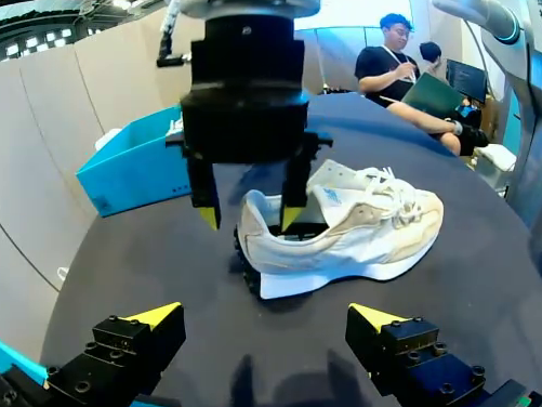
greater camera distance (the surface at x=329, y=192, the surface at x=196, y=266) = The surface at x=196, y=266.
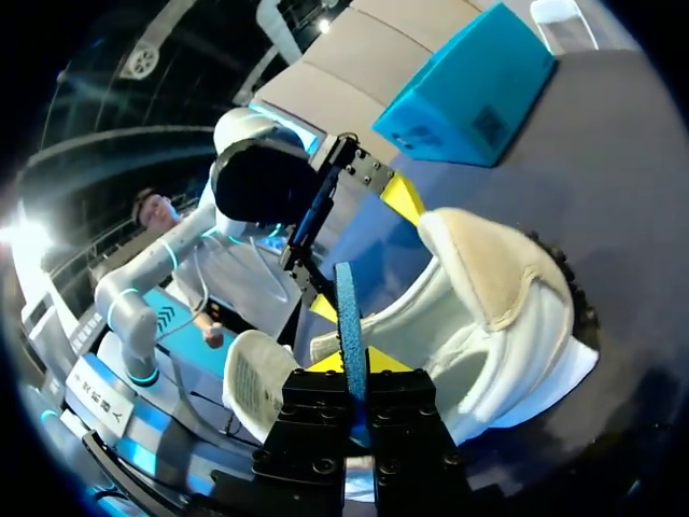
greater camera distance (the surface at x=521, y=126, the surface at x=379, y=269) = The surface at x=379, y=269.
